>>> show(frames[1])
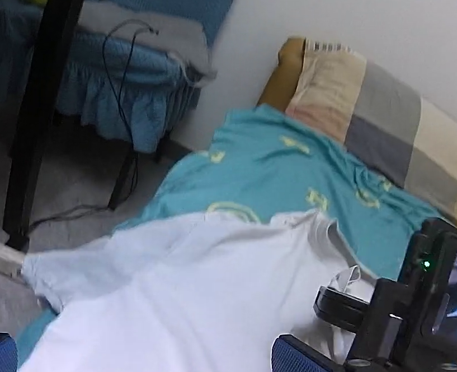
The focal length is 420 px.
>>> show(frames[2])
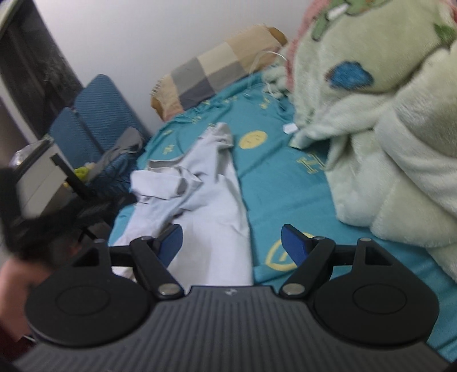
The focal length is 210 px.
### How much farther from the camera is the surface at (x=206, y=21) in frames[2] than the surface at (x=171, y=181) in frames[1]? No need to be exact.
40 centimetres

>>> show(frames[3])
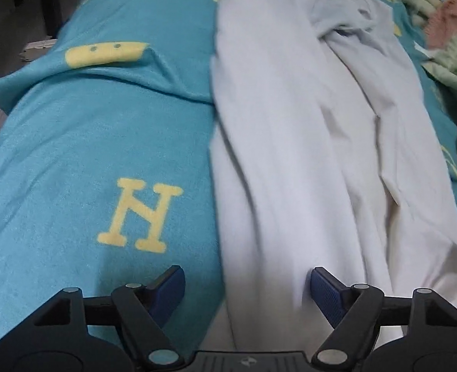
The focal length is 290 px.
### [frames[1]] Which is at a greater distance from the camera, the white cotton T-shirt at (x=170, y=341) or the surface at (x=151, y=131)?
the surface at (x=151, y=131)

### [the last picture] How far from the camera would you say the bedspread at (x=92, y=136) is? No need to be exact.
19 centimetres

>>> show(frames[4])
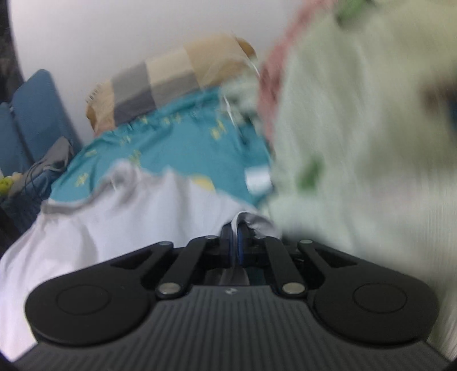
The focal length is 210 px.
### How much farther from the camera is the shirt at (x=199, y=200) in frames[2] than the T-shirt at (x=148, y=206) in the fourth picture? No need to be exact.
12 centimetres

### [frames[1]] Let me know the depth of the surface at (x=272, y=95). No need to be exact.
110 centimetres

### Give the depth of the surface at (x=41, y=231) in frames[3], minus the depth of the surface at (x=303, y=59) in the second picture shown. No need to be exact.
-18 centimetres

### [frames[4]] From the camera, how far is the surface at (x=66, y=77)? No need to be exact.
80 centimetres

